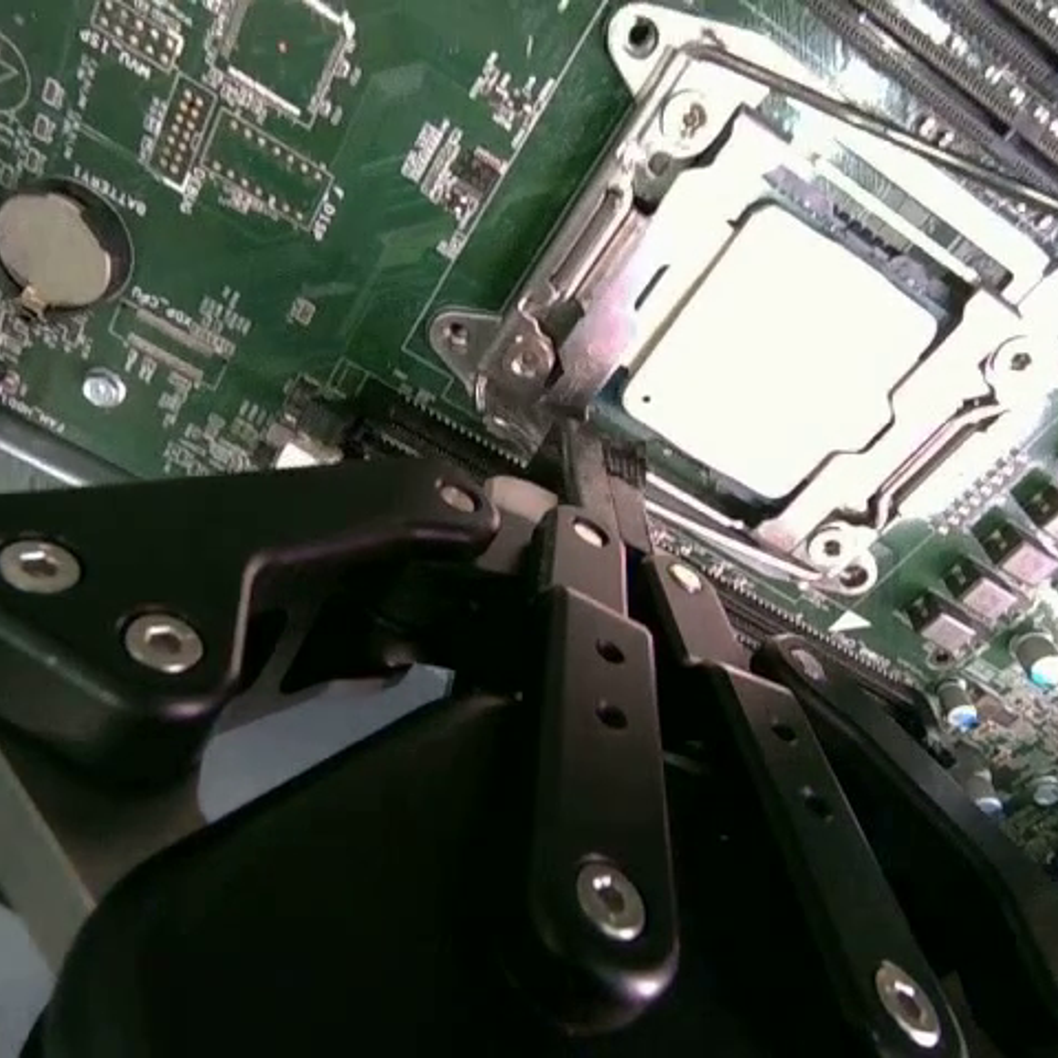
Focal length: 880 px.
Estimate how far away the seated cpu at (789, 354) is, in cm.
14.6
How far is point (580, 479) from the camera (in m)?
0.13
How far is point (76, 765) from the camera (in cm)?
6.9
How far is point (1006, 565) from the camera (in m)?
0.17
